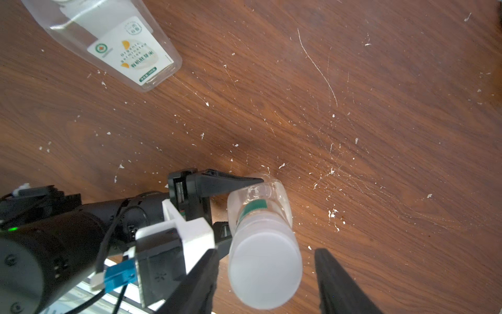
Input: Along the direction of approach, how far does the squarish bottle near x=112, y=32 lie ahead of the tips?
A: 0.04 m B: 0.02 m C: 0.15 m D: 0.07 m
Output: C
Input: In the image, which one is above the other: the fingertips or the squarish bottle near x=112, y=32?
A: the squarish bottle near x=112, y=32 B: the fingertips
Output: A
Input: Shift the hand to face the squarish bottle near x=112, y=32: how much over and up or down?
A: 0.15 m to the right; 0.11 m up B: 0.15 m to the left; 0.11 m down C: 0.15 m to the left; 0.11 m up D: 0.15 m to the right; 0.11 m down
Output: C
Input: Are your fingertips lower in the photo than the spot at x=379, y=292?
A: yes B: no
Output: B
